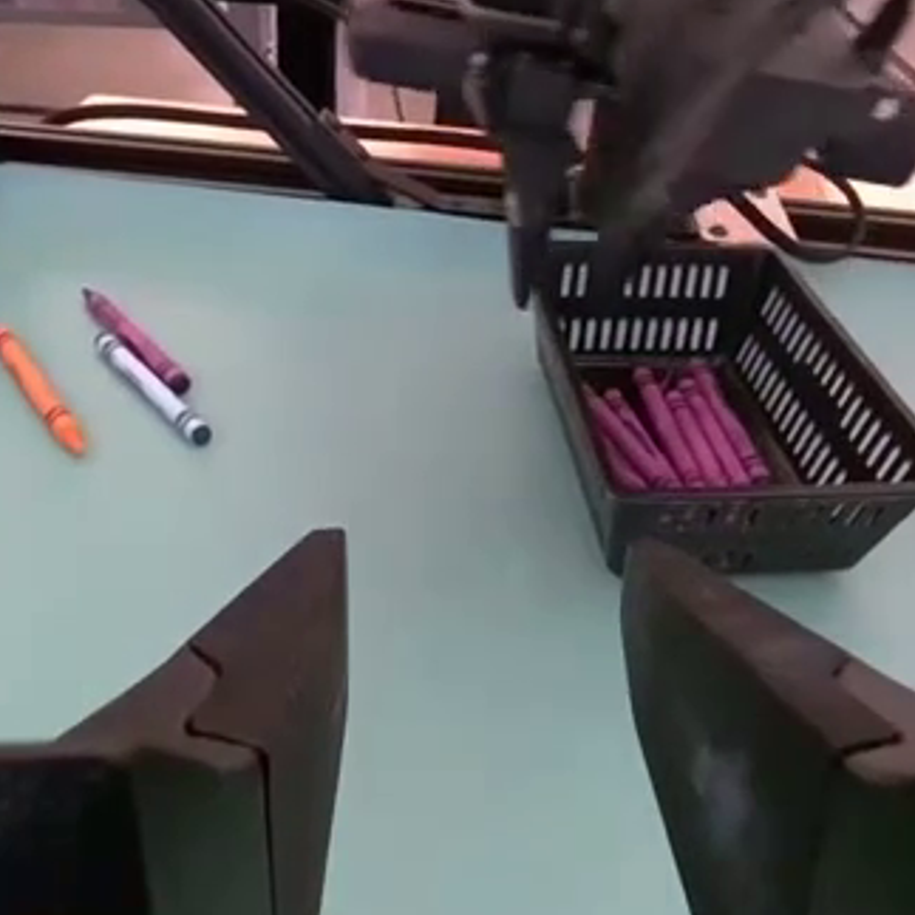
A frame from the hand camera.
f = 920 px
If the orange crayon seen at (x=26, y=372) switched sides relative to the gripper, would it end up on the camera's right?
Yes.
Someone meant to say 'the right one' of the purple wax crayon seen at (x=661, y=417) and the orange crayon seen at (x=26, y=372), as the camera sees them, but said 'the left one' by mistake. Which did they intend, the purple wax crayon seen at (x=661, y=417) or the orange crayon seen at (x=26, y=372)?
The purple wax crayon.
